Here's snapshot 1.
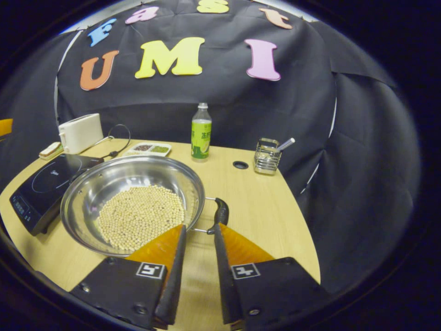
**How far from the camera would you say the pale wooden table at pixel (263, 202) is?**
About 0.348 meters from the camera.

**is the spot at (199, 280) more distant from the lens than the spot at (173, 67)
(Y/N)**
N

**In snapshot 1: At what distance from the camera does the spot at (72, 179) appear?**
About 0.226 meters.

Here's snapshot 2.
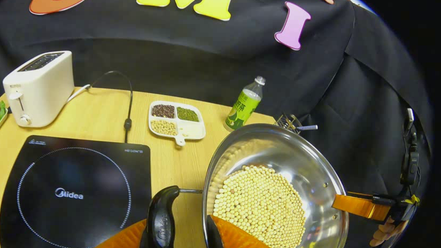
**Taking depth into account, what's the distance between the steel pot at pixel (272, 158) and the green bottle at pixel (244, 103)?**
The distance is about 0.242 meters.

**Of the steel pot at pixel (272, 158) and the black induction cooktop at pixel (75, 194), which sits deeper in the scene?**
The steel pot is the more distant one.

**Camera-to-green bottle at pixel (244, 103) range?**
The green bottle at pixel (244, 103) sits about 0.468 meters away.

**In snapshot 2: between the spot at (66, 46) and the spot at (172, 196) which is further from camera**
That would be the spot at (66, 46).

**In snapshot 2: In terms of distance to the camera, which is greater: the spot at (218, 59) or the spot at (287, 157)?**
The spot at (218, 59), by depth.

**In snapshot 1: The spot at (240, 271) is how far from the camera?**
0.061 meters.

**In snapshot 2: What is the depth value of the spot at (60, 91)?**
0.286 meters, roughly.

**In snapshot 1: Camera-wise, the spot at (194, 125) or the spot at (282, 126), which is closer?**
The closer one is the spot at (194, 125).

